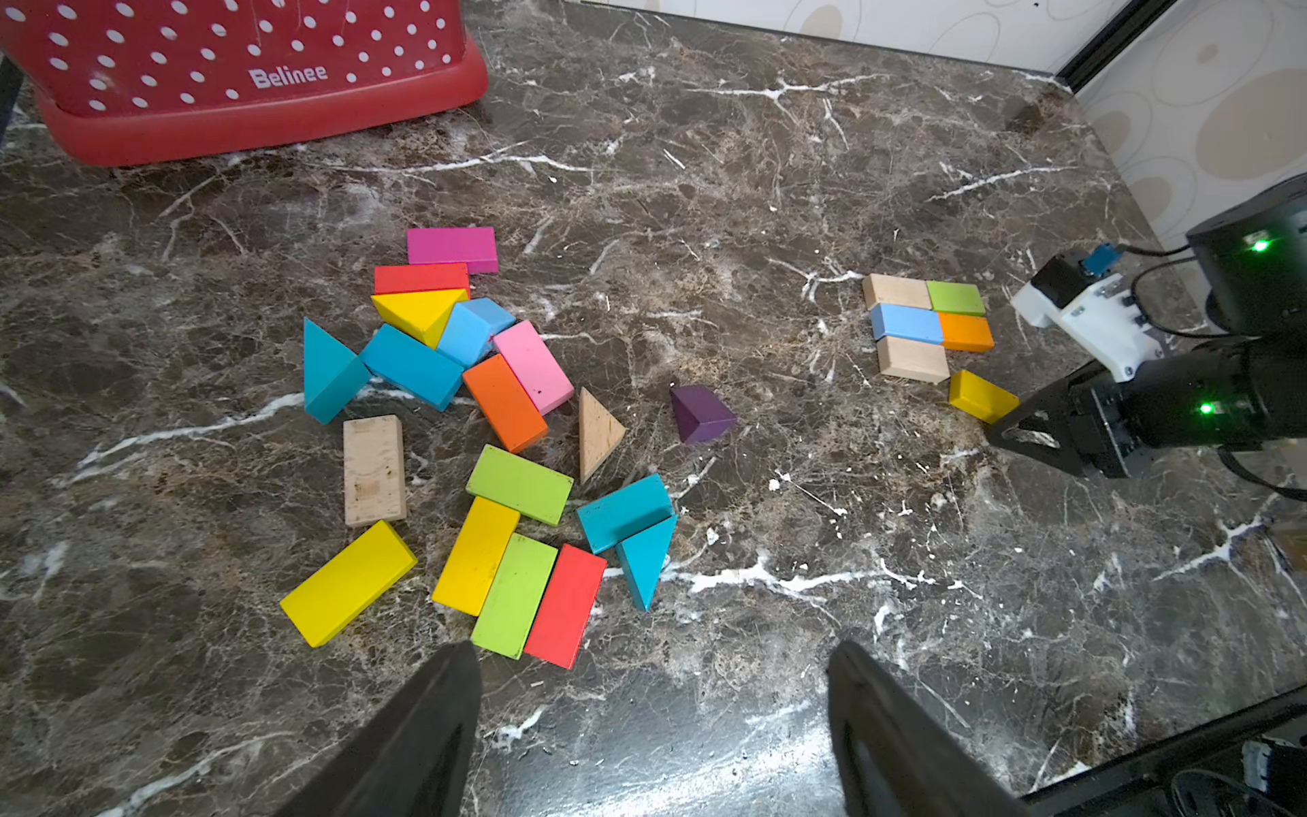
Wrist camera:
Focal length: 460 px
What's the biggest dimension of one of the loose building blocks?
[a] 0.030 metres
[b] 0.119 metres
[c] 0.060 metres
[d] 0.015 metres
c
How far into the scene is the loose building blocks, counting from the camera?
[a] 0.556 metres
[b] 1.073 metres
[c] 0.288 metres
c
